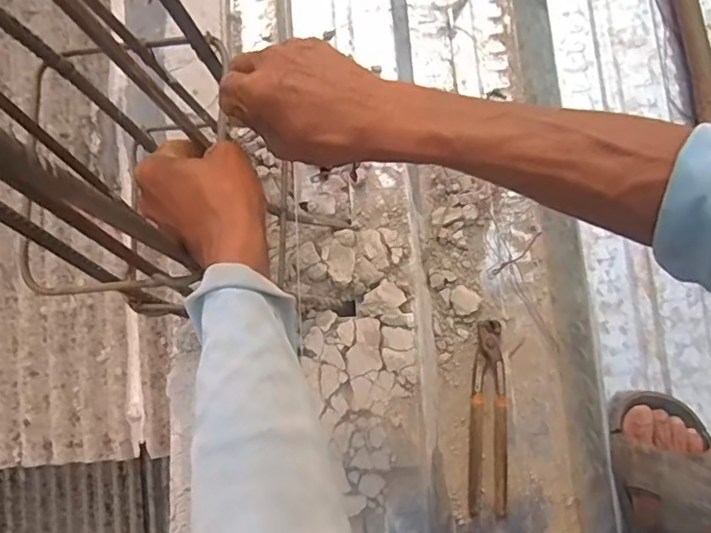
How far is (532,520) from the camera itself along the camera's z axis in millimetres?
651

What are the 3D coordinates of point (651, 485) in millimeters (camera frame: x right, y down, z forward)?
(297, 220, 555)

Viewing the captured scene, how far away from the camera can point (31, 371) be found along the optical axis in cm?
141.8

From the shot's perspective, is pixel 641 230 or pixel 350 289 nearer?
pixel 641 230

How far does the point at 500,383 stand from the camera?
2.197ft

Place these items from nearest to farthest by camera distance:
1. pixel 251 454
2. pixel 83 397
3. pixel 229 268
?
pixel 251 454, pixel 229 268, pixel 83 397

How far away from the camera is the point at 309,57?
0.365 metres

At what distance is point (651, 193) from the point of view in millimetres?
323

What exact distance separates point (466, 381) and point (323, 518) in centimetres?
42.0

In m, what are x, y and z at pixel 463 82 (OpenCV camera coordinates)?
(0.147, -0.250, 0.765)

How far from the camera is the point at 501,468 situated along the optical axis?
65.2 centimetres

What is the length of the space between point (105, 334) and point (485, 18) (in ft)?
3.767

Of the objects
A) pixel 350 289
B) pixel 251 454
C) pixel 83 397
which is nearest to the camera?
pixel 251 454

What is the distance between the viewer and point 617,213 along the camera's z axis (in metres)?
0.346

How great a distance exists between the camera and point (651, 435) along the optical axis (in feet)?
1.910

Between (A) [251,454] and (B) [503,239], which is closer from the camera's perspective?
(A) [251,454]

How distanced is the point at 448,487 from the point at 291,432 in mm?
425

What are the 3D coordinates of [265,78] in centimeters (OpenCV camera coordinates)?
(-5.6, -11.7, 35.3)

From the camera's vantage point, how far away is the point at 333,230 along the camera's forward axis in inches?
25.98

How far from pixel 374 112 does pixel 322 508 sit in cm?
23.4

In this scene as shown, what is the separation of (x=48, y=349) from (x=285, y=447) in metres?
1.353

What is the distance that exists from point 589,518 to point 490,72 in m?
0.578

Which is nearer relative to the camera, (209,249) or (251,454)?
(251,454)
